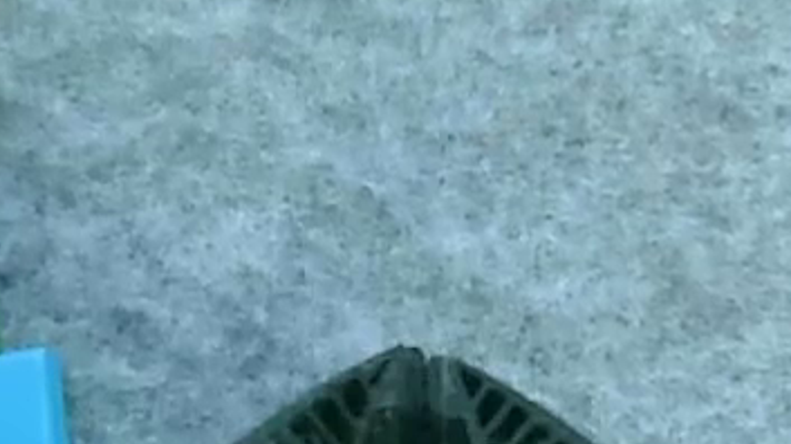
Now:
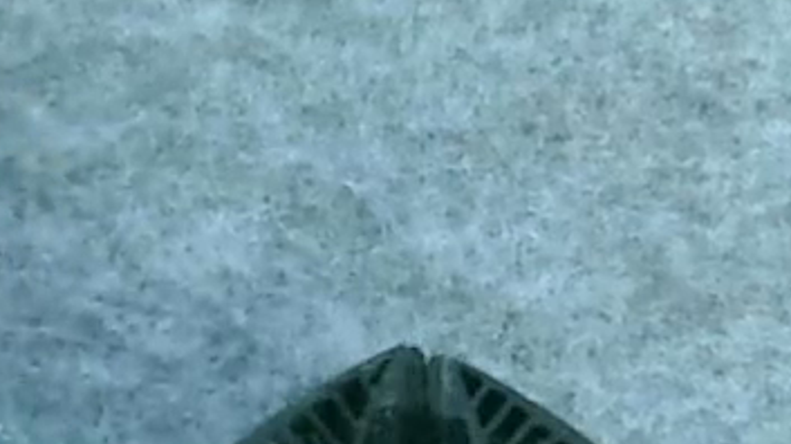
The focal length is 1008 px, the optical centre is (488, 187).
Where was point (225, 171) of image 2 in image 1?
[245, 170]
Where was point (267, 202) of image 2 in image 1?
[287, 202]
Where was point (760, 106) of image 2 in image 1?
[781, 112]
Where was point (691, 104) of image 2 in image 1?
[711, 109]
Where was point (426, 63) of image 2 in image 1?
[447, 65]
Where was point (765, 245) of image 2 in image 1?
[784, 251]
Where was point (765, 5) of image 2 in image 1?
[786, 10]
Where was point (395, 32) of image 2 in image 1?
[416, 33]
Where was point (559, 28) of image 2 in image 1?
[580, 30]
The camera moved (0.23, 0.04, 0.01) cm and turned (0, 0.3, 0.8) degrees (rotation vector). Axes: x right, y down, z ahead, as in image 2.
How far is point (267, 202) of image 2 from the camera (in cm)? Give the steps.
Same point in image 1: (287, 202)
Lens distortion: small
Corrected for the turn = (287, 202) rotated by (0, -0.3, -0.8) degrees = (282, 205)
Parallax in x = 282 - 267 = 15 px
Pixels from centre = 282 - 488 = -206 px
Depth = (focal length * move right - pixels from centre * move ahead) / parallax = (1008 * 0.23 - (-206) * 0.01) / 15 = (231.84 - (-2.06)) / 15 = 233.9 / 15 = 15.6 cm
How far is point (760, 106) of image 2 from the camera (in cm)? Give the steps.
Same point in image 1: (781, 112)
Lens distortion: small
Corrected for the turn = (781, 112) rotated by (0, -0.3, -0.8) degrees = (774, 108)
Parallax in x = 774 - 760 = 14 px
Pixels from centre = 774 - 488 = 286 px
Depth = (focal length * move right - pixels from centre * move ahead) / parallax = (1008 * 0.23 - 286 * 0.01) / 14 = (231.84 - 2.86) / 14 = 228.98 / 14 = 16.4 cm
